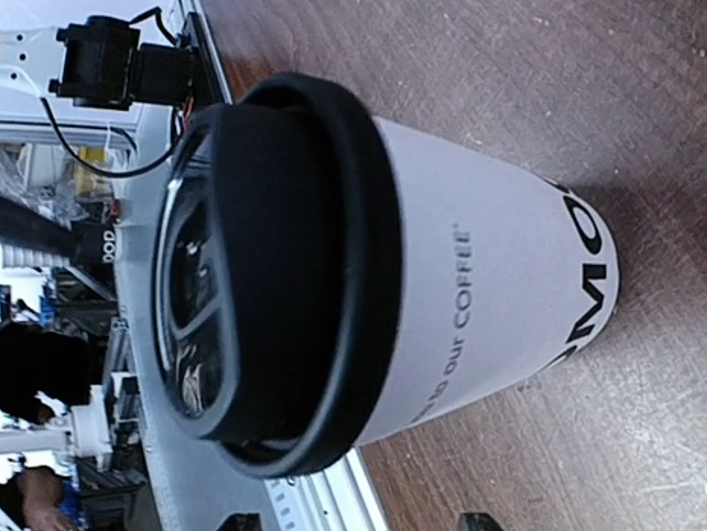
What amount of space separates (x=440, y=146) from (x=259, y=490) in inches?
13.62

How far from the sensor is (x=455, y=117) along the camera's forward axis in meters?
0.21

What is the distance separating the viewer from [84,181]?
904 mm

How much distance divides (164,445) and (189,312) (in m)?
0.60

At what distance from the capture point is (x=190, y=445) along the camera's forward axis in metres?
0.52

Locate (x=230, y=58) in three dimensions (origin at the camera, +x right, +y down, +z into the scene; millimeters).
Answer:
(-111, -186, 431)

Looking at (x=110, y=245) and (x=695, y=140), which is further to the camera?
(x=110, y=245)

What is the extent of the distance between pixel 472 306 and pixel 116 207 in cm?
88.9

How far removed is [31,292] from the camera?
316.3cm

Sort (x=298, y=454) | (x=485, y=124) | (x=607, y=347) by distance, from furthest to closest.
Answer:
(x=485, y=124)
(x=607, y=347)
(x=298, y=454)

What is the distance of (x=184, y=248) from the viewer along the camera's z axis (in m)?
0.11

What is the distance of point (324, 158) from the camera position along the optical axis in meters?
0.09

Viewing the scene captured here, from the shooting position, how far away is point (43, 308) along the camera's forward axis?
3153 millimetres

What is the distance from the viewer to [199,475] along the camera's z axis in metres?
0.50

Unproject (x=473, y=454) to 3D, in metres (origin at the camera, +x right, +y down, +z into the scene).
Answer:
(0.051, 0.079, 0.204)

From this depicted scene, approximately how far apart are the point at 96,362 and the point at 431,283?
310.4cm

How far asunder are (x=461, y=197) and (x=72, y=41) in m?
0.44

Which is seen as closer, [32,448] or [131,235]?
[131,235]

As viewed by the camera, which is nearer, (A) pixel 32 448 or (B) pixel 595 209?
(B) pixel 595 209

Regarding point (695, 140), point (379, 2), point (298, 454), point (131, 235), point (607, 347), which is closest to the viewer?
point (298, 454)

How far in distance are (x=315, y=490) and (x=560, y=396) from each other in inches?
7.64

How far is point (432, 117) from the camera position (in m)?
0.23

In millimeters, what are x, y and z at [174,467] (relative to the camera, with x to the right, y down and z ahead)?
(-224, 253, 586)
